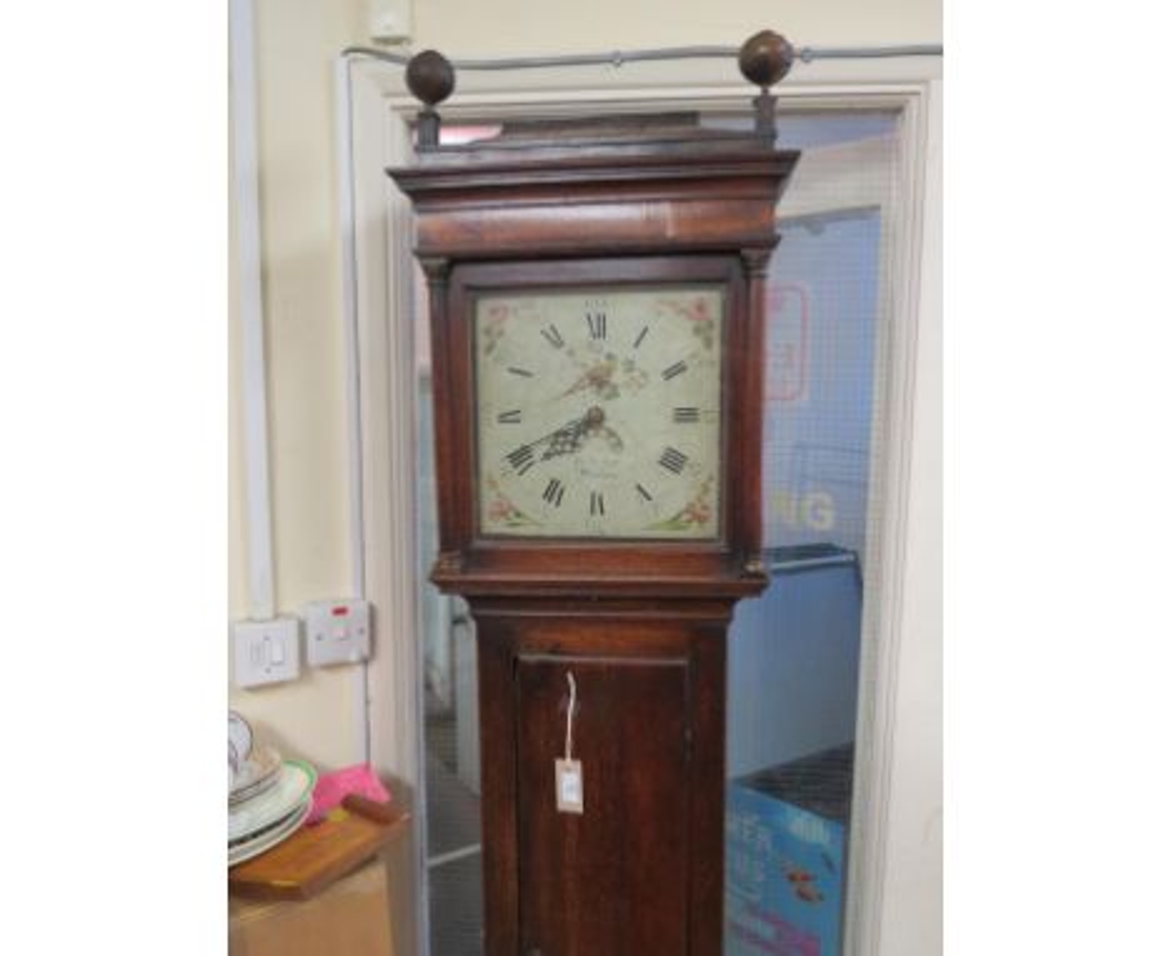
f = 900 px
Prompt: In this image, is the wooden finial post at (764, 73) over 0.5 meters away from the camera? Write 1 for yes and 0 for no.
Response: 1

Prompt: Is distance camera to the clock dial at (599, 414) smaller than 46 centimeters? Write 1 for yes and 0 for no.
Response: 0

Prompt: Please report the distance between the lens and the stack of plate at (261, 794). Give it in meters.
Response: approx. 1.181 meters

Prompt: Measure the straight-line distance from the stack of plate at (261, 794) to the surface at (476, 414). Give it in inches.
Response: approx. 22.8 inches

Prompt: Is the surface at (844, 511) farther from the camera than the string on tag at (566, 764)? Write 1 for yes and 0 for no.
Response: 1

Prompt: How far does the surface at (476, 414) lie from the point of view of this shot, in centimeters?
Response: approx. 109.0 centimeters

